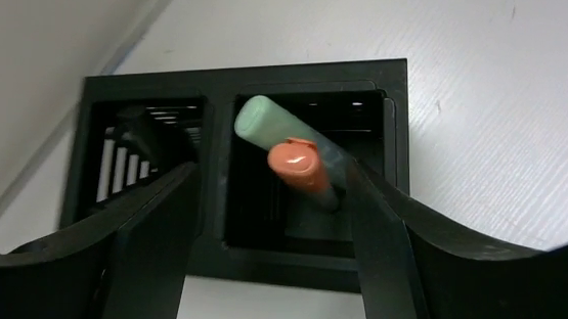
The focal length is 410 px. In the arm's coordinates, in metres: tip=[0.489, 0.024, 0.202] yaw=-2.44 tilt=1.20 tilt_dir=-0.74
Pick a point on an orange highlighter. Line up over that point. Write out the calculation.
Orange highlighter: at (295, 160)
Going straight down, the gripper lands at: (350, 208)
Gap right in the picture ≈ 0.000 m
Gap up in the picture ≈ 0.009 m
Picture right, in the arm's axes = (cos(yaw), sin(yaw)) = (cos(-2.44), sin(-2.44)) = (-0.764, -0.645)
Picture up, in the arm's axes = (-sin(yaw), cos(yaw)) = (0.645, -0.764)
Move = gap right × picture right + gap up × picture up = 0.000 × (-0.764, -0.645) + 0.009 × (0.645, -0.764) = (0.006, -0.007) m
New position = tip + move = (0.489, 0.024) + (0.006, -0.007) = (0.495, 0.017) m
Length of the move = √(0.006² + (-0.007)²) = 0.009 m
Lined up to begin with (within 0.02 m)? 0.009 < 0.02, so yes
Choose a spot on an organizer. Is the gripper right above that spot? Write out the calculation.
Organizer: at (358, 103)
Going straight down, the gripper lands at: (350, 208)
Gap right in the picture ≈ 0.025 m
Gap up in the picture ≈ 0.043 m
Picture right, in the arm's axes = (cos(yaw), sin(yaw)) = (cos(-2.44), sin(-2.44)) = (-0.764, -0.645)
Picture up, in the arm's axes = (-sin(yaw), cos(yaw)) = (0.645, -0.764)
Move = gap right × picture right + gap up × picture up = 0.025 × (-0.764, -0.645) + 0.043 × (0.645, -0.764) = (0.009, -0.049) m
New position = tip + move = (0.489, 0.024) + (0.009, -0.049) = (0.498, -0.025) m
Length of the move = √(0.009² + (-0.049)²) = 0.050 m
Lined up (within 0.02 m)? 0.050 ≥ 0.02, so no
